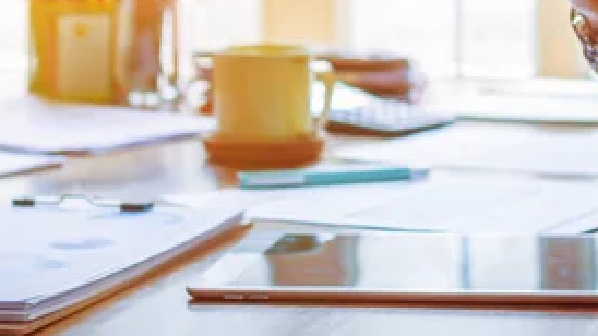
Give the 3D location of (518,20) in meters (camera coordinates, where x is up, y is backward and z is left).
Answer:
(0.31, -2.76, -0.46)

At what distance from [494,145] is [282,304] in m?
0.73

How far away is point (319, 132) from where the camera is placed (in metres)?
1.36

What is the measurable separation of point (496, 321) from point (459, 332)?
33 millimetres

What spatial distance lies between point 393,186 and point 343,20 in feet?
5.64

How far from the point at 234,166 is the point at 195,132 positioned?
0.23 m

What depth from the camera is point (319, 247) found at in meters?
0.89

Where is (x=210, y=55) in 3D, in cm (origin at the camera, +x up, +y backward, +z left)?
(11, -131, 9)

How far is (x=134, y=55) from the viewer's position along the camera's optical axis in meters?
1.80

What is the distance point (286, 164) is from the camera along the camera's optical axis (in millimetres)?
1308

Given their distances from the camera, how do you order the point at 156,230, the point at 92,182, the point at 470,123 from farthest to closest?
the point at 470,123
the point at 92,182
the point at 156,230

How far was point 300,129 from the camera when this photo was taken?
132cm

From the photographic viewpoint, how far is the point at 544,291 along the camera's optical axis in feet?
2.49

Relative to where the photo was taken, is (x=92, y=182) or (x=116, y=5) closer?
(x=92, y=182)

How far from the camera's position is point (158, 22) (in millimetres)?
1814

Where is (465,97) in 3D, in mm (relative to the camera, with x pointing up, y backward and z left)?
(106, -1963, -249)

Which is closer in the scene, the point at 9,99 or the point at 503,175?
the point at 503,175

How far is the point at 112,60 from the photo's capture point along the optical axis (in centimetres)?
177

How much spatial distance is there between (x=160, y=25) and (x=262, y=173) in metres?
0.67

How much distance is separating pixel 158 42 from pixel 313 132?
542mm

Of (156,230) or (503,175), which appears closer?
(156,230)

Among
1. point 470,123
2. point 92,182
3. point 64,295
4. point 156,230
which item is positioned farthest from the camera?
point 470,123

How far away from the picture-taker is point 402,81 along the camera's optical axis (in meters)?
1.86
